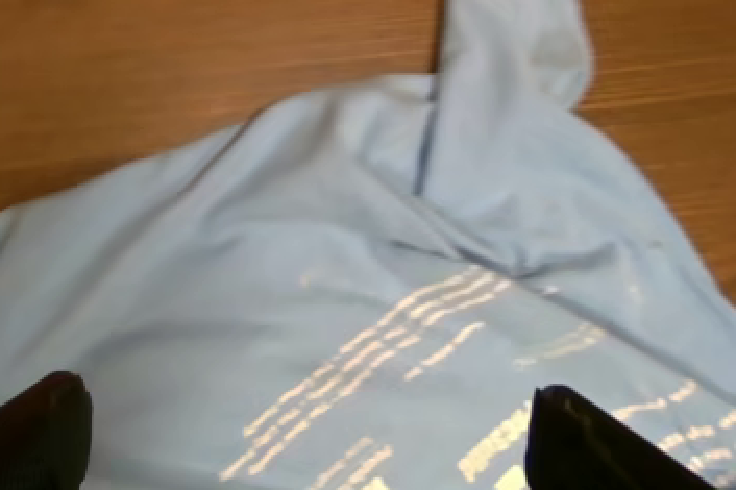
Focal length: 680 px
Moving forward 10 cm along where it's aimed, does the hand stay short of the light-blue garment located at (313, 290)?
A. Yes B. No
A
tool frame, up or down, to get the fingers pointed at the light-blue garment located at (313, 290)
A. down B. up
A
